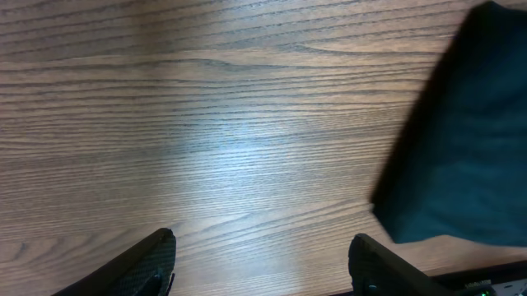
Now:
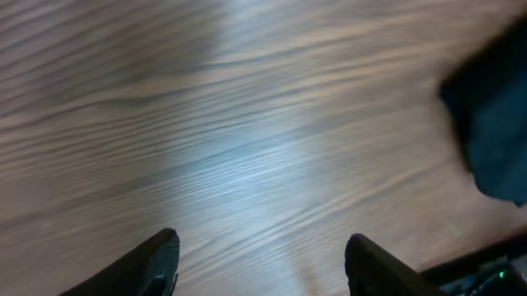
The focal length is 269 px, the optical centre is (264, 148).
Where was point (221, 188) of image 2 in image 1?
[274, 168]
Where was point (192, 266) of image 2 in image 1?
[219, 236]
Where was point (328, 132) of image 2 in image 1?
[385, 136]
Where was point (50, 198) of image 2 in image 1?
[114, 143]
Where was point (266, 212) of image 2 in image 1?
[304, 199]
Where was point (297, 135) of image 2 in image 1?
[359, 133]
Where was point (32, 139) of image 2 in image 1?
[119, 81]
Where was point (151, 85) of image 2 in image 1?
[249, 54]
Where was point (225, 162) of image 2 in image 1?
[287, 144]
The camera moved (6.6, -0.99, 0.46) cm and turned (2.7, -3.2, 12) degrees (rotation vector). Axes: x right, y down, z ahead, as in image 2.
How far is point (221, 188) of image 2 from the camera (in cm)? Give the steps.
In image 1: (274, 168)
Lens distortion: small
Corrected for the turn = (274, 168) rotated by (-2.7, 3.2, -12) degrees = (294, 177)
Shift in x = 294 - 221 = 73 px
Pixels from centre = 294 - 264 = 30 px
Depth = (focal length * move right - pixels from centre * move ahead) / shift = (269 * 6.6 - 30 * 0.46) / 73 = (1775.4 - 13.8) / 73 = 1761.6 / 73 = 24.1 cm
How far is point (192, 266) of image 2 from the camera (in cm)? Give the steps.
In image 1: (219, 236)
Lens distortion: small
Corrected for the turn = (219, 236) rotated by (-2.7, 3.2, -12) degrees = (254, 256)
Shift in x = 254 - 192 = 62 px
Pixels from centre = 254 - 264 = -10 px
Depth = (focal length * move right - pixels from centre * move ahead) / shift = (269 * 6.6 - (-10) * 0.46) / 62 = (1775.4 - (-4.6)) / 62 = 1780 / 62 = 28.7 cm
